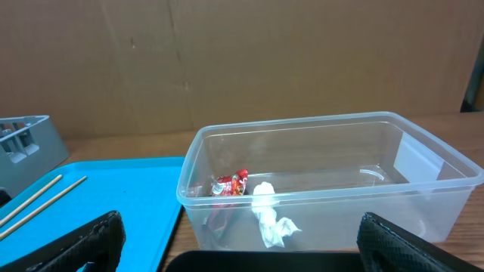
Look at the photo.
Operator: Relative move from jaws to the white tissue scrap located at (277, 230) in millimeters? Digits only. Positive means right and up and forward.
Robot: [43, -144, 138]
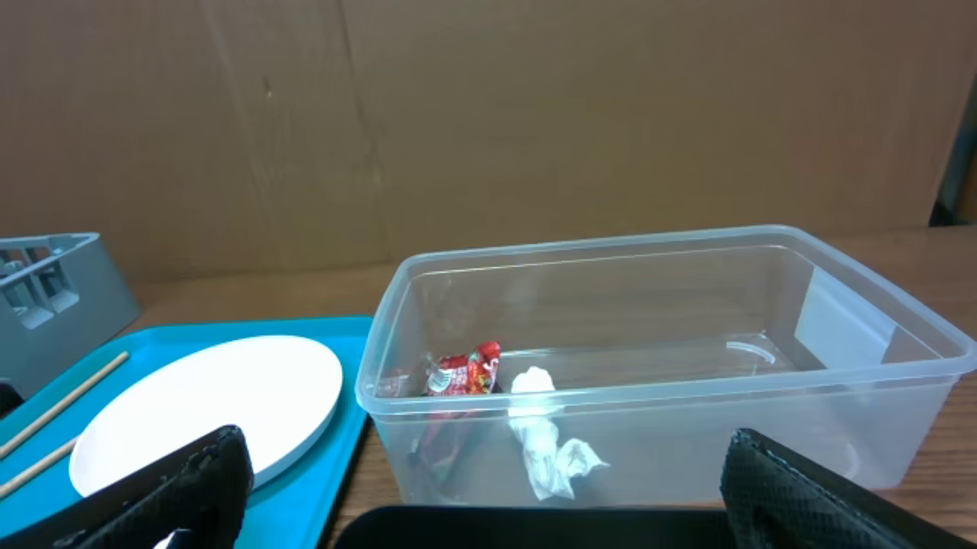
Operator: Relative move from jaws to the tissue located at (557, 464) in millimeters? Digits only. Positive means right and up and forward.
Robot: [41, -144, 138]
